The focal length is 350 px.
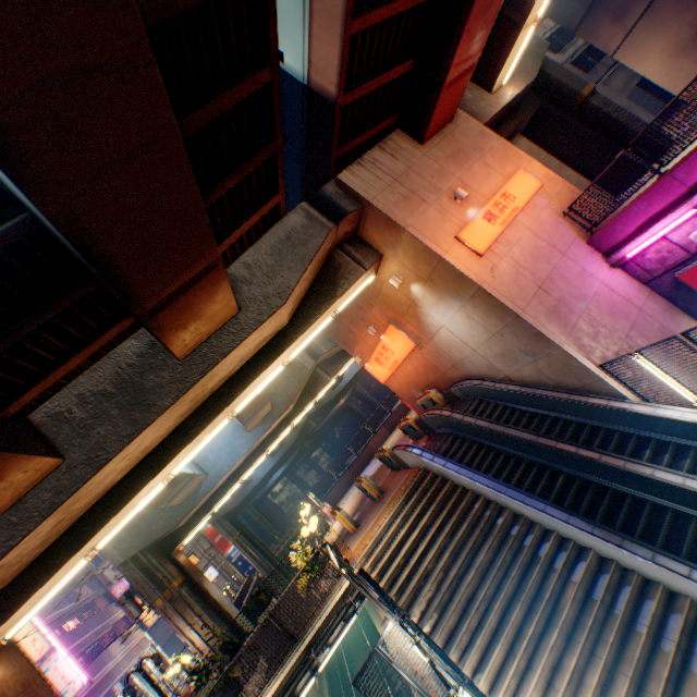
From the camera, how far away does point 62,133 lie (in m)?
3.90

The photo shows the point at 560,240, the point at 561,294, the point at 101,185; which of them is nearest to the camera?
the point at 101,185

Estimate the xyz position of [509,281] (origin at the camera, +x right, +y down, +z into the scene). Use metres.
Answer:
(5.15, -2.15, 11.18)

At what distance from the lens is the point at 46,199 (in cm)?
421

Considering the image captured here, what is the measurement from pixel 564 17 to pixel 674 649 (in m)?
33.7

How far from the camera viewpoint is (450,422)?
44.5 ft

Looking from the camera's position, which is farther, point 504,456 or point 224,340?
point 504,456

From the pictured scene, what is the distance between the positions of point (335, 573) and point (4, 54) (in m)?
14.0

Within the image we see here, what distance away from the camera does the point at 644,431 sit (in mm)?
10016

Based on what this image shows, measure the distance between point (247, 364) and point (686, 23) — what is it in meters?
31.5

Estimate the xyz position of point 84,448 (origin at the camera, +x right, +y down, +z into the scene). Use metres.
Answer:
(-6.20, 2.34, 8.19)

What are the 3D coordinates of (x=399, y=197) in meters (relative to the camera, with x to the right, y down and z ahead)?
(1.72, -5.12, 11.84)

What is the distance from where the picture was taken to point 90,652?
109 ft

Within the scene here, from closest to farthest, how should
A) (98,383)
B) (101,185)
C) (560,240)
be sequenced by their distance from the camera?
1. (101,185)
2. (98,383)
3. (560,240)

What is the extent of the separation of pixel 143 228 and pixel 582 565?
11.6m

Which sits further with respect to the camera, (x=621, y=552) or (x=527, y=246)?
(x=527, y=246)

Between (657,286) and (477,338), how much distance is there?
19.4ft

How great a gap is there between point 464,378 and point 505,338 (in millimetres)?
3751

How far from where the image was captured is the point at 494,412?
13.6 metres

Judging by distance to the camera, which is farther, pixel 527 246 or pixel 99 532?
pixel 527 246

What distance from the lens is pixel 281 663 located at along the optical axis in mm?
10805

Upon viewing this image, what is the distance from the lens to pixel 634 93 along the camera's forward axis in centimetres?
3145

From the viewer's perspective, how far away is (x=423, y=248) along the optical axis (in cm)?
1146
